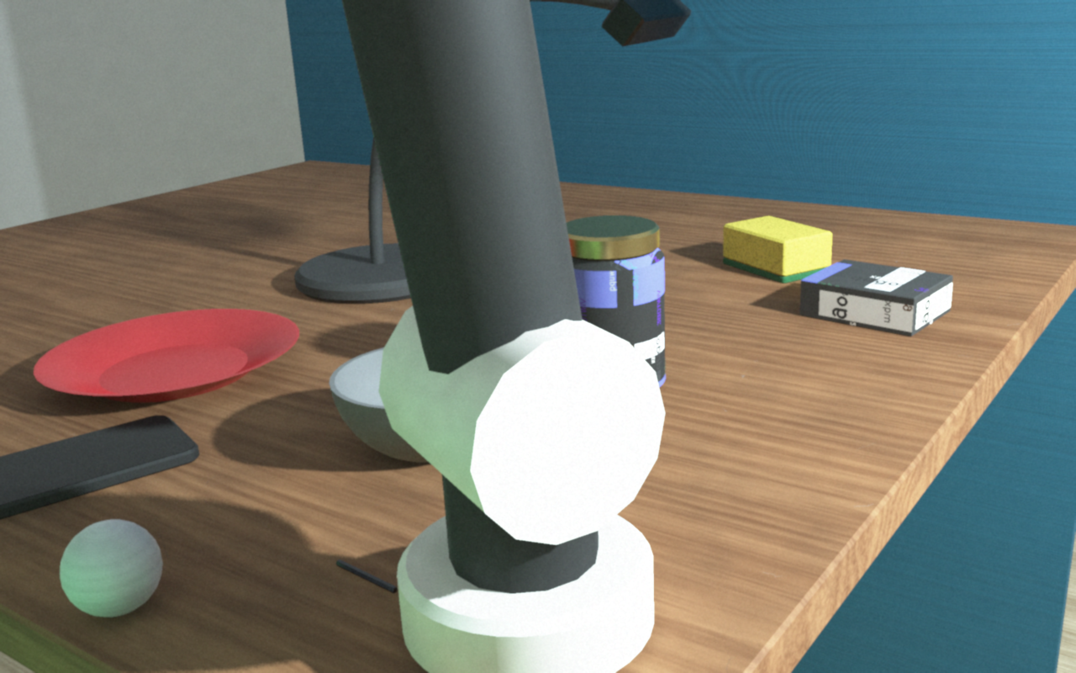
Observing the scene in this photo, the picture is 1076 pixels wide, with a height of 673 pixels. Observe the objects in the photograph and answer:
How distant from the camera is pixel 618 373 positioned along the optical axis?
38.3 centimetres

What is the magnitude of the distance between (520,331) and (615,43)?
3.229ft

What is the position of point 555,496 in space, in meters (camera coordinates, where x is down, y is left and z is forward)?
(0.059, -0.006, 0.384)

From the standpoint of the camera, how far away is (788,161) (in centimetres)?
120.0

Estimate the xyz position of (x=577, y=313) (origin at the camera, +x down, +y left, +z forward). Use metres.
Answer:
(-0.009, -0.015, 0.398)

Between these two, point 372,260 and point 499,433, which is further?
point 372,260

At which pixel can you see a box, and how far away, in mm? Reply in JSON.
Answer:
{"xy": [876, 296], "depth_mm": 774}

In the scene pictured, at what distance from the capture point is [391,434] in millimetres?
573

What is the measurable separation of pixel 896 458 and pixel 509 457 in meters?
0.30

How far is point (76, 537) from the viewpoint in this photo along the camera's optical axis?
0.46 m

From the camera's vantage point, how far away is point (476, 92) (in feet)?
1.12

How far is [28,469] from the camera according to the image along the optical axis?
0.60 m

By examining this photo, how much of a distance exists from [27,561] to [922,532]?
3.333 feet

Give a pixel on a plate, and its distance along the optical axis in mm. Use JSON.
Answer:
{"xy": [166, 354], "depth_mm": 797}

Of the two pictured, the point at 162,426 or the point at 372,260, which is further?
the point at 372,260

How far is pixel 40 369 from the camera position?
732 mm

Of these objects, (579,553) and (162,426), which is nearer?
(579,553)

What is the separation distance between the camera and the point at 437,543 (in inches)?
17.76

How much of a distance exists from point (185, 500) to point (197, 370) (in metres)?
0.20
